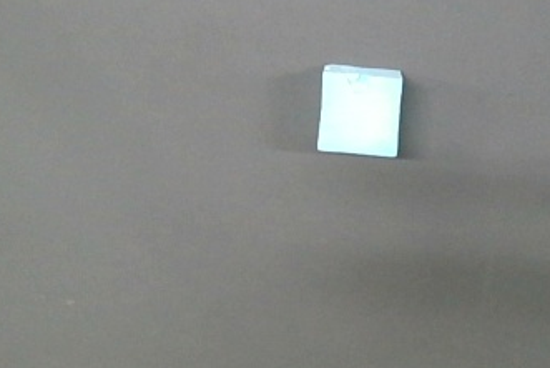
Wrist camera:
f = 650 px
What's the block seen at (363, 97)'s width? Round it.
Around 6cm across.
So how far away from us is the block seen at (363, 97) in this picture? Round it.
About 47cm from the camera.
